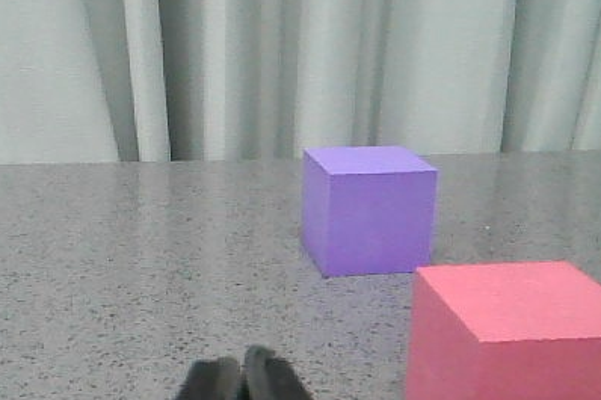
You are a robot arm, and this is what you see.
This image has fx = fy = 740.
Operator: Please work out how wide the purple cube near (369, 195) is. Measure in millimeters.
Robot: To grasp the purple cube near (369, 195), the gripper must open about 78 millimeters.
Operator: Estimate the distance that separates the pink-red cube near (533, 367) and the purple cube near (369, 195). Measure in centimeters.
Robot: The vector from the pink-red cube near (533, 367) to the purple cube near (369, 195) has a length of 18.5 centimeters.
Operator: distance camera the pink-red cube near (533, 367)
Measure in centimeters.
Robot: The pink-red cube near (533, 367) appears at a camera distance of 23.2 centimeters.
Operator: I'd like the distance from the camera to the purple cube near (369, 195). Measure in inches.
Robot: From the viewpoint of this photo, the purple cube near (369, 195) is 15.9 inches away.
